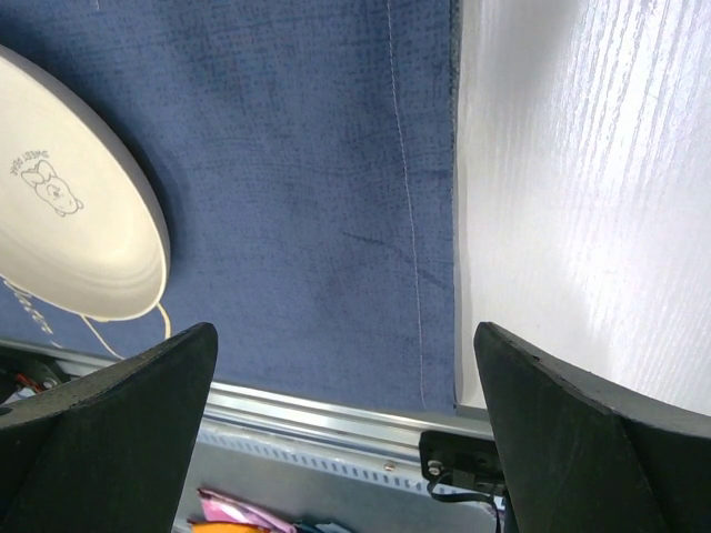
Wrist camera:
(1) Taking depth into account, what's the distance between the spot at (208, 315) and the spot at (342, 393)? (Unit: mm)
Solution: 119 mm
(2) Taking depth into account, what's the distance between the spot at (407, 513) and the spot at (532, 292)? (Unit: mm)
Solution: 342 mm
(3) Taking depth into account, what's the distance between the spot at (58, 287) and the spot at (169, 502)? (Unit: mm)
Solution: 287 mm
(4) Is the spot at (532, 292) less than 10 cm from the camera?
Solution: No.
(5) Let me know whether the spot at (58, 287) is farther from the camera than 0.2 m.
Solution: Yes.
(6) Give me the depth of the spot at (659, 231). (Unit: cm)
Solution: Looks like 18.7 cm.
